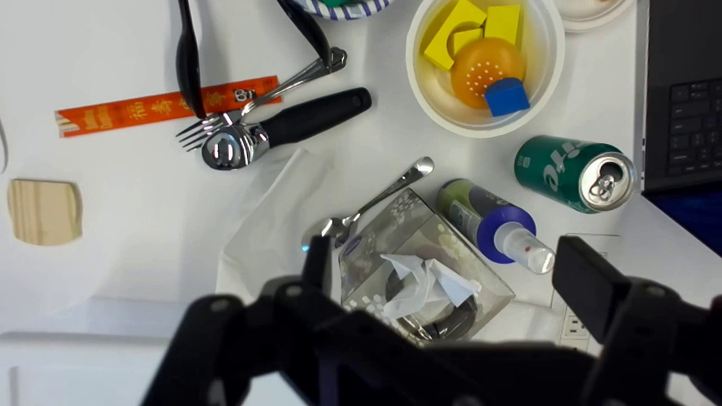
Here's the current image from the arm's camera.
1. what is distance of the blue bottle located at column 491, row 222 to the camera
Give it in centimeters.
35.0 cm
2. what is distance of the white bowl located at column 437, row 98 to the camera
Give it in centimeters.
43.8 cm
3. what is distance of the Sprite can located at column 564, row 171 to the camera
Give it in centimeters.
37.8 cm
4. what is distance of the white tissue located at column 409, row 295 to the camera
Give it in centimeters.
33.2 cm
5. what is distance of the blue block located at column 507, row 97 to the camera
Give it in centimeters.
40.4 cm
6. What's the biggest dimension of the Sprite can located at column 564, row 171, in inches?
4.7 in
